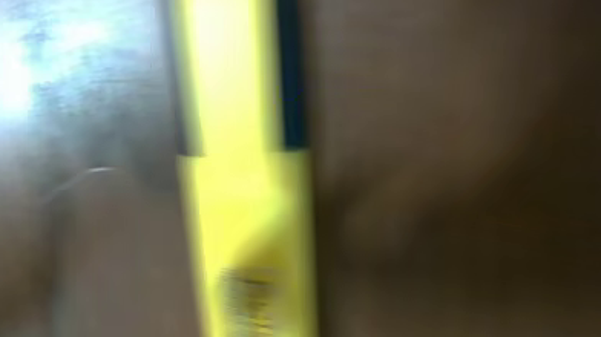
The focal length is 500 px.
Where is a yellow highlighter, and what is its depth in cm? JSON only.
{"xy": [243, 163], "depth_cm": 10.0}
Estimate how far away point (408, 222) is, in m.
0.115
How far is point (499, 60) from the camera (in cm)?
10.1
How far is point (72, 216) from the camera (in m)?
0.124
